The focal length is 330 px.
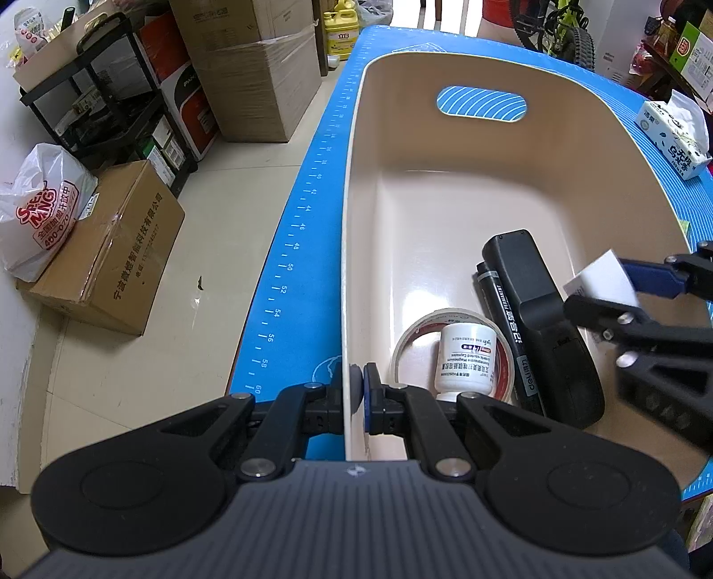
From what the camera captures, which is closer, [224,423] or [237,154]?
[224,423]

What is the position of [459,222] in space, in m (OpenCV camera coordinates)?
(0.086, -0.058, 0.273)

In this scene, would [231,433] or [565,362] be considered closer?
[231,433]

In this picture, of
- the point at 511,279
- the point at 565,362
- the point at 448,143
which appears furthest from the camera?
the point at 448,143

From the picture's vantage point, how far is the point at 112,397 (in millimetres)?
662

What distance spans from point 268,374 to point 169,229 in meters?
0.78

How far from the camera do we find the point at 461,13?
1548mm

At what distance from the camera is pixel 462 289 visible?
0.808 feet

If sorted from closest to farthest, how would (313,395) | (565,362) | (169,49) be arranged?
(313,395), (565,362), (169,49)

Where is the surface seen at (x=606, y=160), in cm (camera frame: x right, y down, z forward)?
(19.6, -10.4, 19.5)

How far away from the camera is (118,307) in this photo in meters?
0.63

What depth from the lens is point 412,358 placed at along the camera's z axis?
21.9 cm

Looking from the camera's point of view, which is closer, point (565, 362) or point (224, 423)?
point (224, 423)

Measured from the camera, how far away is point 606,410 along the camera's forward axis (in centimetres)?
18.6

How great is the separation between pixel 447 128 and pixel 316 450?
10.82 inches

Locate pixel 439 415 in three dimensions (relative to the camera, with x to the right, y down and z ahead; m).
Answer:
(0.021, 0.032, 0.079)

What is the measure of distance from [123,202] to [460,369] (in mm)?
793

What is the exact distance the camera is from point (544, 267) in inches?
9.22

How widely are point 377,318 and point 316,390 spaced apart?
0.13 m

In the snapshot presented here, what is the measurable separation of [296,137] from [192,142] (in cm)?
34.8

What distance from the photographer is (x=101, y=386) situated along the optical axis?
67.2 centimetres

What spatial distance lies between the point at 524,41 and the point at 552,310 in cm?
179.9

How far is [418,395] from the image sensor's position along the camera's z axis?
94 millimetres
